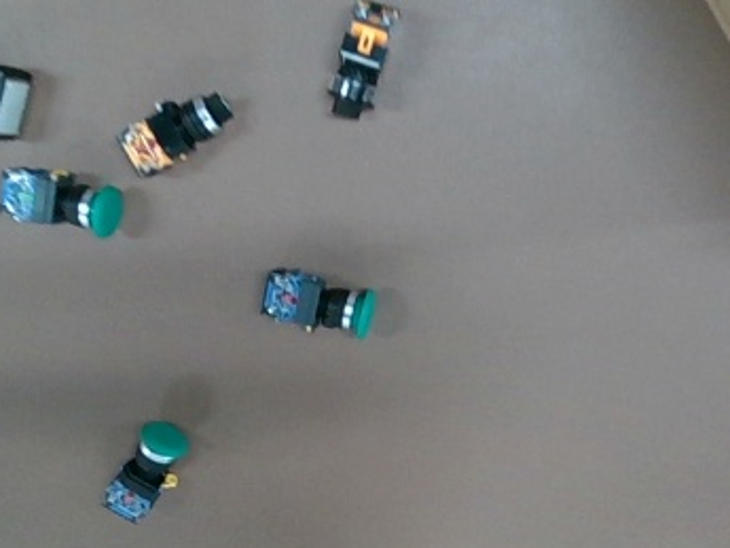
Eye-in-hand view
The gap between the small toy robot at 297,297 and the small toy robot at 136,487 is 122 mm.
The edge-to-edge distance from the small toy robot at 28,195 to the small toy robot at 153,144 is 22 mm.
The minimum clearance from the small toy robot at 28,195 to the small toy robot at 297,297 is 114 mm.
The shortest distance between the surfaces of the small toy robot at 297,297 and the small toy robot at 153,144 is 98 mm.
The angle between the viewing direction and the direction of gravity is 12 degrees.
